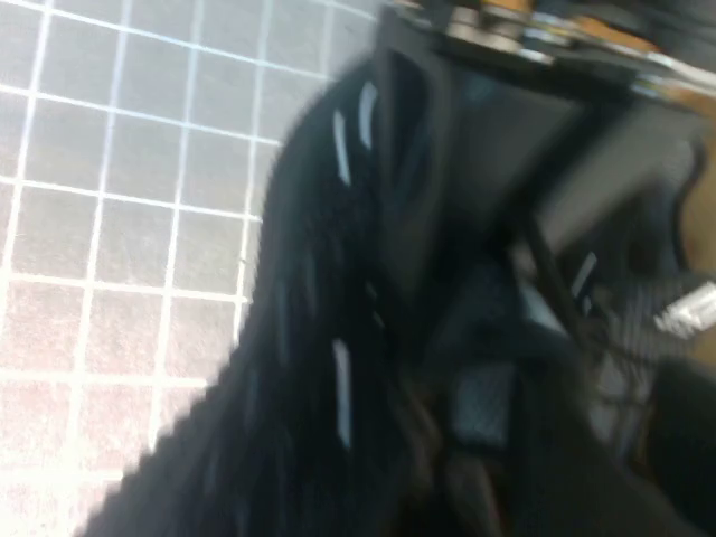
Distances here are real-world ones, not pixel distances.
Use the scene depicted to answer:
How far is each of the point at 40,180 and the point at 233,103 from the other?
0.11 meters

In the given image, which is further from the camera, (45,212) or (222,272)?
(222,272)

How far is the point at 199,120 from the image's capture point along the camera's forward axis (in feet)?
1.26

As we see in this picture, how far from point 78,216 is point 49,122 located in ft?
0.17

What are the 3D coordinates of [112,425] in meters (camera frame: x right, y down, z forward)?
(-0.120, 0.076, 0.344)

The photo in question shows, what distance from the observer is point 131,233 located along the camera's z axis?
36.0 centimetres

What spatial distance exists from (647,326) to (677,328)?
0.053 ft

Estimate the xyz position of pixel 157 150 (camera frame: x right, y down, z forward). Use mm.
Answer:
(-105, -69, 371)

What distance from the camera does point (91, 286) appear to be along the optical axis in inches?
13.71

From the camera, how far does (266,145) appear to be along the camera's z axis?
0.40 m

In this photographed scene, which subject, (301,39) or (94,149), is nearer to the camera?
(94,149)

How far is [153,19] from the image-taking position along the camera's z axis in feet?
1.25

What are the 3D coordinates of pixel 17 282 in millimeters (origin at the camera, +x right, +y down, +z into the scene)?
(-164, 3, 335)

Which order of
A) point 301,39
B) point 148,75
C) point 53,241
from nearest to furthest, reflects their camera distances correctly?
point 53,241 < point 148,75 < point 301,39

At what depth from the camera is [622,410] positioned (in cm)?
39.3

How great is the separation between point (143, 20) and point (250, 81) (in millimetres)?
65

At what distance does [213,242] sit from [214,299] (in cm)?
3.2

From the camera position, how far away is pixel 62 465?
332mm

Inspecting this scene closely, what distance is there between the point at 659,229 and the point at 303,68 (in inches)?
9.16

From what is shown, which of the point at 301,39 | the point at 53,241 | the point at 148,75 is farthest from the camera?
the point at 301,39

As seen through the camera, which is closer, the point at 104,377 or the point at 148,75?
the point at 104,377

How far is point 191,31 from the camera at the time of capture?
0.39 meters

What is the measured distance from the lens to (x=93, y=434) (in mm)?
339
